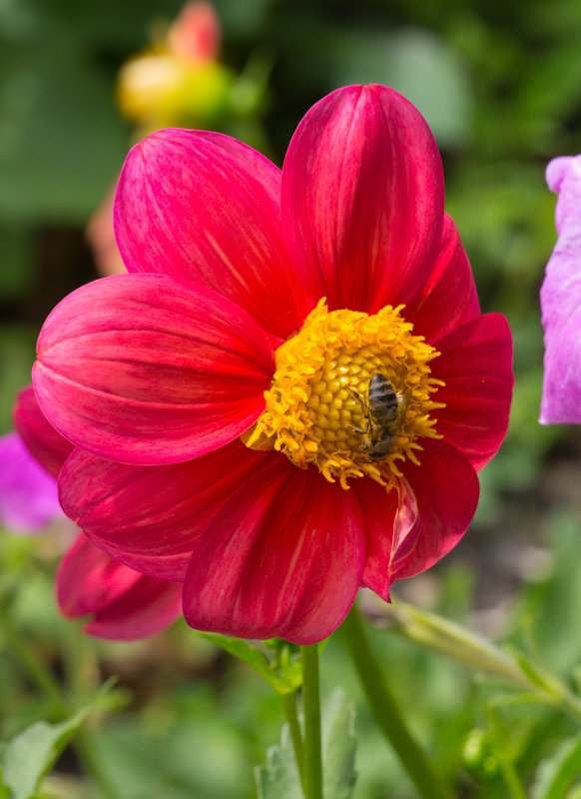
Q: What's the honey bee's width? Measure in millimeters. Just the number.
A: 6
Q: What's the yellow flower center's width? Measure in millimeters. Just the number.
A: 26
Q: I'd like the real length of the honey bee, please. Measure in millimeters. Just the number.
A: 12
